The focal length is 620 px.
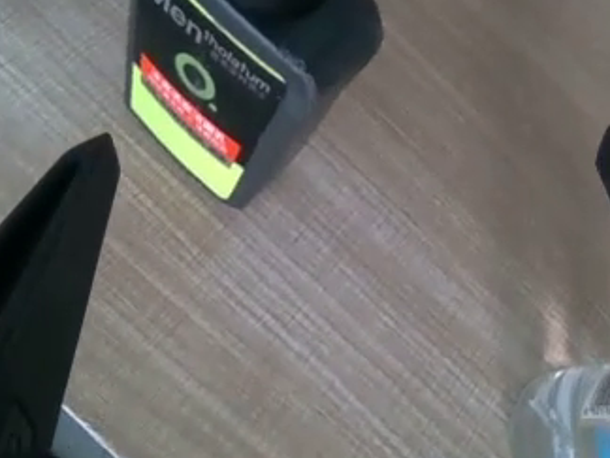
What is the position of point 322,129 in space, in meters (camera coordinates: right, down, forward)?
(0.008, -0.045, 0.269)

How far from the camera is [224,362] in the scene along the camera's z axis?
0.230 metres

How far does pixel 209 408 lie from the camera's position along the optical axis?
0.736 ft

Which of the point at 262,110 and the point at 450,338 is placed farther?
the point at 450,338

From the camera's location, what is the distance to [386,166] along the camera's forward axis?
0.275m

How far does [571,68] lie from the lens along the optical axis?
0.324m

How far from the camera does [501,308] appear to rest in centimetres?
27.4

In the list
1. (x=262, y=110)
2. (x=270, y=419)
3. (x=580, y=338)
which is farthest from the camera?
(x=580, y=338)

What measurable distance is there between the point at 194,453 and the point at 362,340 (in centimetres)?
7.6

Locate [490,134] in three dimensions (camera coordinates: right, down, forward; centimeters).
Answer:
(9.2, -4.7, 29.8)

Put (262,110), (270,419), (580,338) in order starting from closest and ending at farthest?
(262,110), (270,419), (580,338)

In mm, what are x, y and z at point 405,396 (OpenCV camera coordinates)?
(40, 66, 249)

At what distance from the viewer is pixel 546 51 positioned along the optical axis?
12.70 inches

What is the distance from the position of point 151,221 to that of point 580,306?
0.199 m

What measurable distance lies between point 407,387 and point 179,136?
133 mm

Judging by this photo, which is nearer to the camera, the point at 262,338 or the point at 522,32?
the point at 262,338

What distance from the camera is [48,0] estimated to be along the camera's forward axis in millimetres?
244

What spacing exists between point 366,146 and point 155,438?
0.483 feet

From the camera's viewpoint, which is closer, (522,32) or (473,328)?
(473,328)

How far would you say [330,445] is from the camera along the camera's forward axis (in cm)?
23.4

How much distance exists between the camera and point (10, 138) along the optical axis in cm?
22.6

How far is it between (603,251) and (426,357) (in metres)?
0.114

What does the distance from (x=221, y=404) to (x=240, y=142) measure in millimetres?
95
